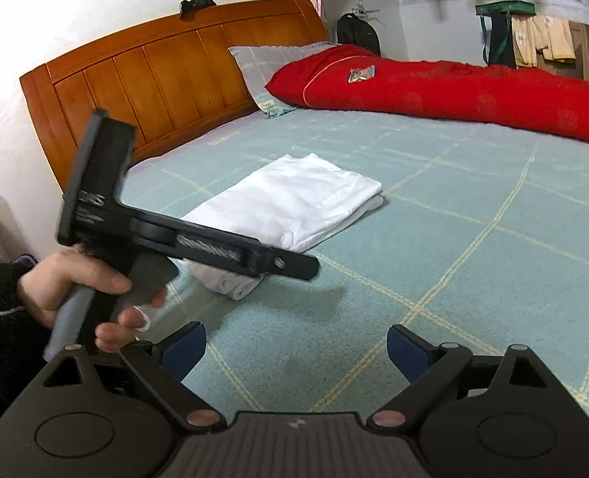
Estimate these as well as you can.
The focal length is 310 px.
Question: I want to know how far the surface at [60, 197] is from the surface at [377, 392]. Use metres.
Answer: Approx. 1.204 metres

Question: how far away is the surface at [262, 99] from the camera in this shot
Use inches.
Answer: Approx. 45.0 inches

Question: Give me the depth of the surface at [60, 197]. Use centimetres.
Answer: Approx. 91.6 centimetres

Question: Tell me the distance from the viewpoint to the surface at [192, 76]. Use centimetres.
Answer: Approx. 107.7 centimetres

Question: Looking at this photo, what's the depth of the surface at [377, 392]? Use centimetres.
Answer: Approx. 18.4 centimetres

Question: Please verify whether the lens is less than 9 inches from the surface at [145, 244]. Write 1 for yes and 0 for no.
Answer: 1

